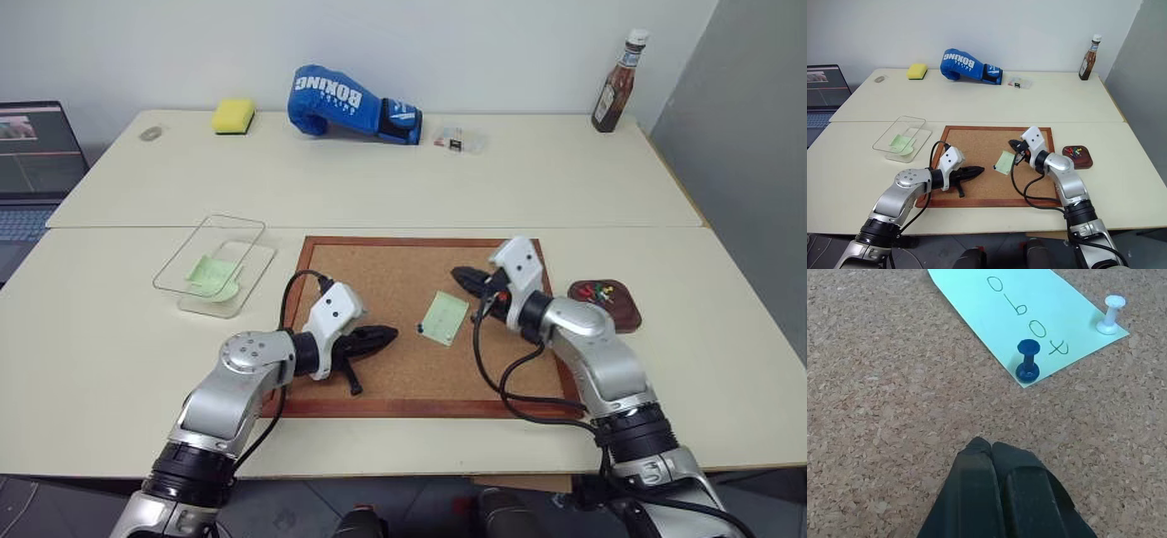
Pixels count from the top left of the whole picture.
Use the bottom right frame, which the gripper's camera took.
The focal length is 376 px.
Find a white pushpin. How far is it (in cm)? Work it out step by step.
Position in the image: (1112, 313)
Edges: (1105, 333), (1117, 295)
Span in the image = √((1117 - 1105)² + (333 - 295)²) = 40 px
Physical span ≈ 1.4 cm
Depth = focal length × physical span / span in the image = 376 × 1.4 / 40 = 13.2 cm
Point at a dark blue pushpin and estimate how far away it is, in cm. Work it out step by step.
Position in the image: (1028, 361)
Edges: (1027, 382), (1028, 339)
Span in the image = √((1028 - 1027)² + (382 - 339)²) = 43 px
Physical span ≈ 1.4 cm
Depth = focal length × physical span / span in the image = 376 × 1.4 / 43 = 12.2 cm
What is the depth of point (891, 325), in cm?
13.9
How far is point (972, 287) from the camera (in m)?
0.15
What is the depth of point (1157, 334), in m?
0.14
